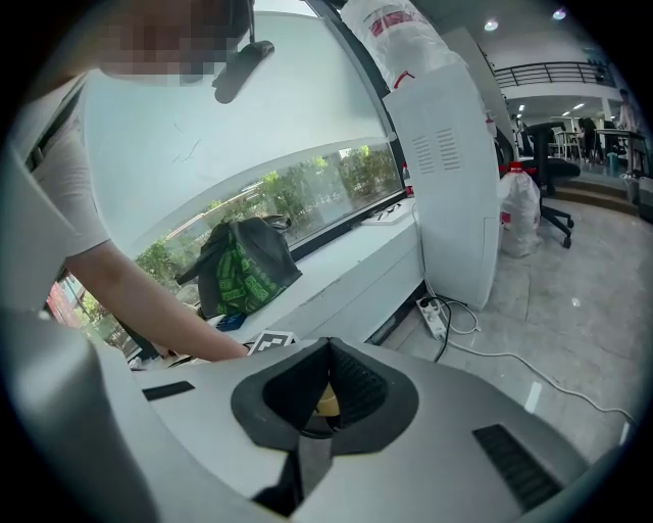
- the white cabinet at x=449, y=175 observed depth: 36.8 cm
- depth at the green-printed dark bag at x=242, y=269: 39.4 cm
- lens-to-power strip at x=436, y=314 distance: 55.7 cm
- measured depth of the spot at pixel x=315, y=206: 76.1 cm
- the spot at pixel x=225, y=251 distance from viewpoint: 40.1 cm
